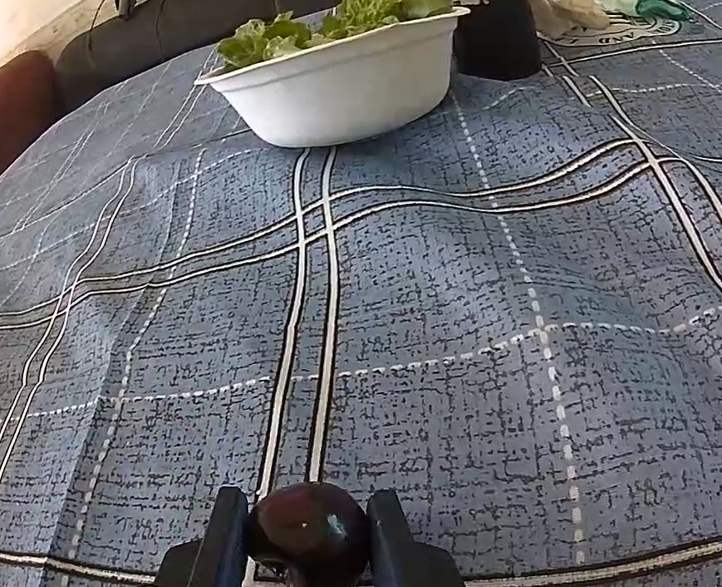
How much farther than the spot at column 513, row 322 is the black cup at column 498, row 34 from the camera (inches)? Answer in a sentence. Answer: Subtracting the depth of the spot at column 513, row 322 from that of the black cup at column 498, row 34 gives 4.7 in.
Not the pixel distance, the real one: how far is the black cup at column 498, row 34 from the spot at column 374, row 382 (inches)? Answer in a sentence. Answer: A straight line from the black cup at column 498, row 34 to the spot at column 374, row 382 would be 9.1 in long.
If I'm looking through this camera, how far away is the blue plaid cloth at column 559, row 313 (inches)? Answer in a sentence. Answer: The camera sees the blue plaid cloth at column 559, row 313 at a depth of 5.8 in.
